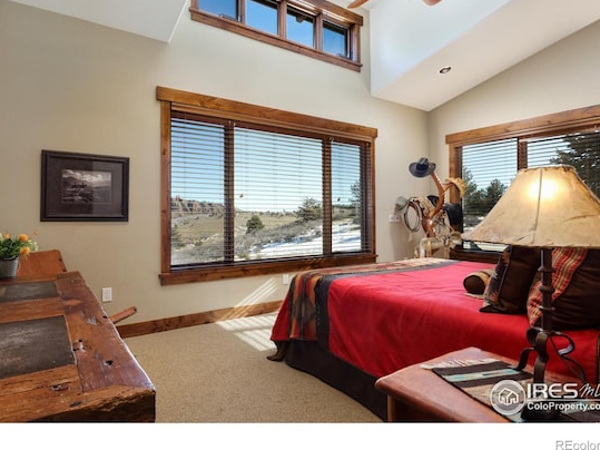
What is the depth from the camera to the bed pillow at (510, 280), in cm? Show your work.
Edge pixels: (520, 246), (501, 313)
Real size across the line of sight ≈ 30.8 cm
Apparent size = √((520 − 501)² + (313 − 246)²) = 70 px
Focal length ≈ 360 px
Distance = focal length × real size ÷ apparent size = 360 × 30.8 ÷ 70 = 158.4 cm
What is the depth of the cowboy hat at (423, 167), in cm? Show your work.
Edge pixels: (408, 167), (436, 167)
Real size across the line of sight ≈ 38.9 cm
Apparent size = 436 − 408 = 28 px
Distance = focal length × real size ÷ apparent size = 360 × 38.9 ÷ 28 = 500.1 cm
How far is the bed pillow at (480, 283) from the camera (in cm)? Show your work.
Edge pixels: (466, 293), (494, 270)
Real size across the line of sight ≈ 19.9 cm
Apparent size = √((494 − 466)² + (293 − 270)²) = 36 px
Distance = focal length × real size ÷ apparent size = 360 × 19.9 ÷ 36 = 199.0 cm
